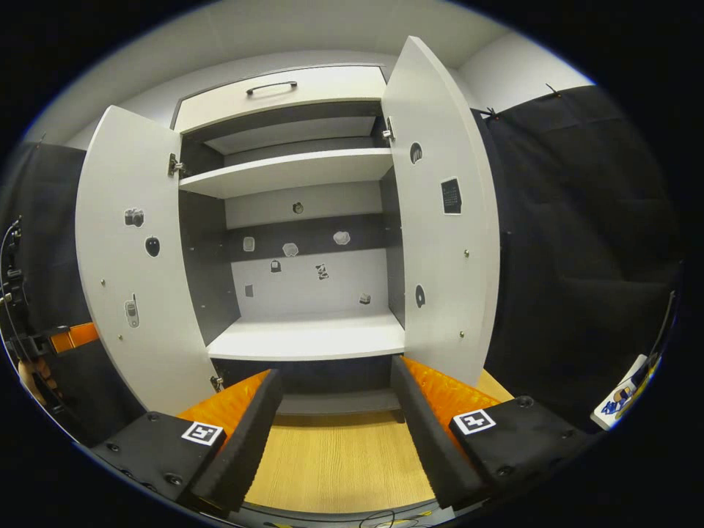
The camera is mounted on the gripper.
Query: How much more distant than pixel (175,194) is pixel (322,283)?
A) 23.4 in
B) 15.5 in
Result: B
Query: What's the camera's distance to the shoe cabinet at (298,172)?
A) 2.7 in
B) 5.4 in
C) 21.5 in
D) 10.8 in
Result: C
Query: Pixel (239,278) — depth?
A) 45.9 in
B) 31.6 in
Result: B
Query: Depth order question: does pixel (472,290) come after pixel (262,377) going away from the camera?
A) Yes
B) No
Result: A
